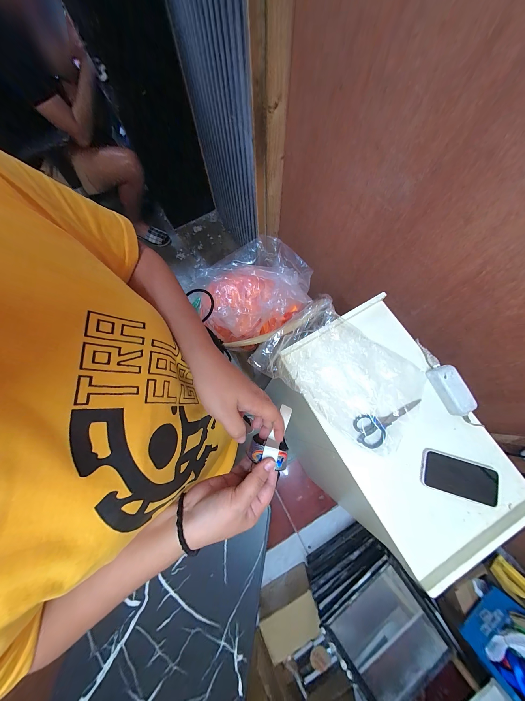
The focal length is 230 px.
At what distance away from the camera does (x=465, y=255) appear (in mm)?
506

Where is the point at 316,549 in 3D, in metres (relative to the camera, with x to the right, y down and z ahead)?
(0.257, 0.940, 1.069)

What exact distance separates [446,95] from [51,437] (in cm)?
73.9

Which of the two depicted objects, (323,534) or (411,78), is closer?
(411,78)

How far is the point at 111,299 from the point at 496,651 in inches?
55.24

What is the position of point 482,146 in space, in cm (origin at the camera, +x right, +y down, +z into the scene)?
(38.9, -35.9, 39.9)

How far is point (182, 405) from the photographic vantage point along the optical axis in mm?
260

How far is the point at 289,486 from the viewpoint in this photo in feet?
3.893

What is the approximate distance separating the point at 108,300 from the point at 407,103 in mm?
665

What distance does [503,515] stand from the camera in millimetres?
442

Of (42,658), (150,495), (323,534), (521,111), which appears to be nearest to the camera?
(150,495)

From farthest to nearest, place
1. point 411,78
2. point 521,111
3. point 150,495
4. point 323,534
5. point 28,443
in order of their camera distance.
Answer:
point 323,534
point 411,78
point 521,111
point 150,495
point 28,443

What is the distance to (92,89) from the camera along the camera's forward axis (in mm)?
1222

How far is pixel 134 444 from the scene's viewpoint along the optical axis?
194 mm

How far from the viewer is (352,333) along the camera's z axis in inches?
20.62

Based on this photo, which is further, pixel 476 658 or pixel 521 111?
pixel 476 658

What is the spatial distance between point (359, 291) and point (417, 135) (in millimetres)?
454

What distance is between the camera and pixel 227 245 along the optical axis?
5.439 feet

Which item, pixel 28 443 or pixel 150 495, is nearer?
pixel 28 443

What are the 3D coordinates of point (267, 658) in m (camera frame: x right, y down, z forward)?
(0.018, 1.115, 0.819)

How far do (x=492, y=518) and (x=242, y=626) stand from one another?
564 millimetres

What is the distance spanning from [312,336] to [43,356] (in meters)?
0.453

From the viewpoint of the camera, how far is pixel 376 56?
1.410 ft
